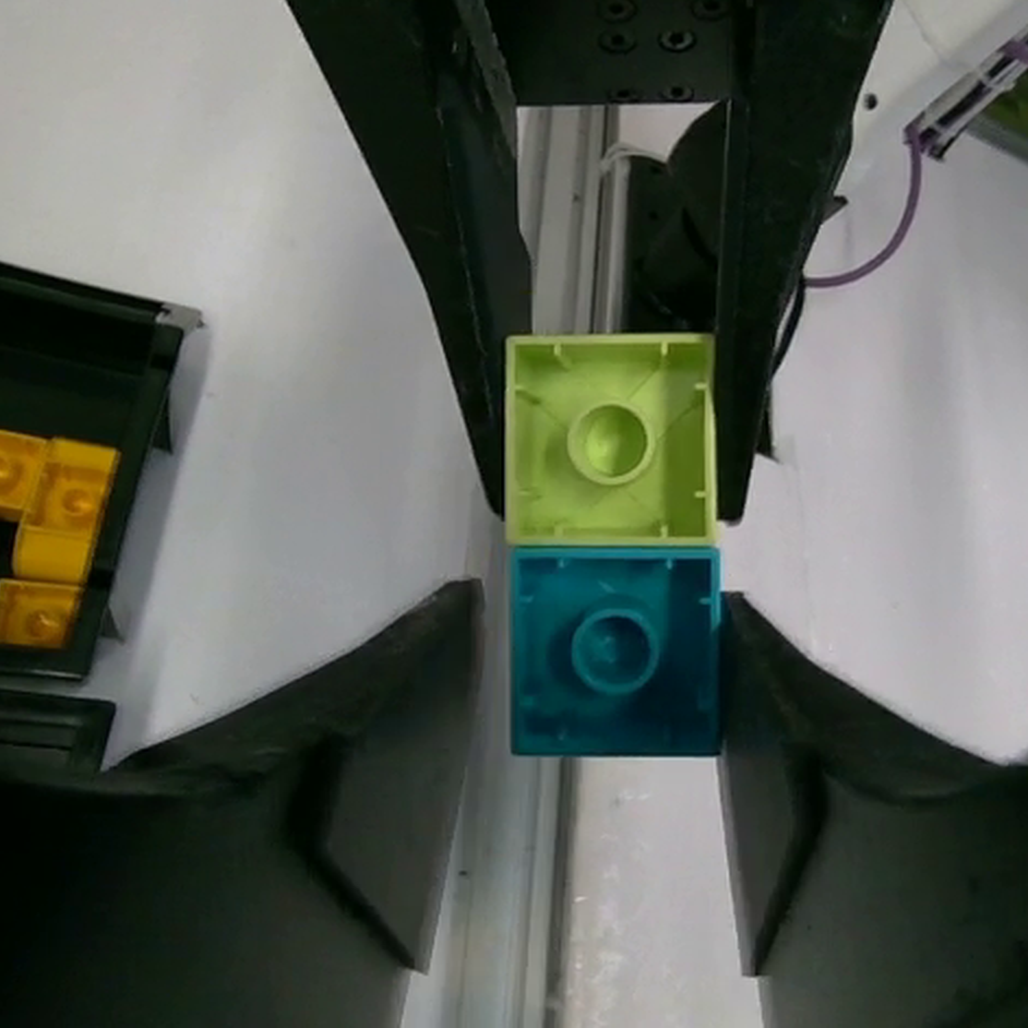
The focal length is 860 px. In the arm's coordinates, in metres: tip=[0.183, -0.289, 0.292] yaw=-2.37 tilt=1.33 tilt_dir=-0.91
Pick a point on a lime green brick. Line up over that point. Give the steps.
Lime green brick: at (612, 437)
Spot straight below the gripper: (589, 607)
Error right in the image ≈ -0.007 m (measured parallel to the ground, though from here the point appears right of the landing spot)
Error up in the image ≈ 0.020 m
Image right, in the arm's axes = (cos(yaw), sin(yaw)) = (cos(-2.37), sin(-2.37)) = (-0.717, -0.697)
Image up, in the arm's axes = (-sin(yaw), cos(yaw)) = (0.697, -0.717)
Move = error right × image right + error up × image up = -0.007 × (-0.717, -0.697) + 0.020 × (0.697, -0.717) = (0.019, -0.009) m
Goal = tip + move = (0.183, -0.289) + (0.019, -0.009) = (0.202, -0.298) m
Length of the move = √(0.019² + (-0.009)²) = 0.021 m
Lined up already (within 0.02 m)? 0.021 ≥ 0.02, so no
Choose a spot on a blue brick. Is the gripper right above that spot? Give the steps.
Blue brick: at (616, 625)
Spot straight below the gripper: (589, 607)
Error right in the image ≈ -0.001 m
Error up in the image ≈ -0.007 m
Image right, in the arm's axes = (cos(yaw), sin(yaw)) = (cos(-2.37), sin(-2.37)) = (-0.717, -0.697)
Image up, in the arm's axes = (-sin(yaw), cos(yaw)) = (0.697, -0.717)
Move = error right × image right + error up × image up = -0.001 × (-0.717, -0.697) + (-0.007) × (0.697, -0.717) = (-0.004, 0.006) m
Goal = tip + move = (0.183, -0.289) + (-0.004, 0.006) = (0.179, -0.283) m
Length of the move = √((-0.004)² + 0.006²) = 0.007 m
Lined up (within 0.02 m)? 0.007 < 0.02, so yes
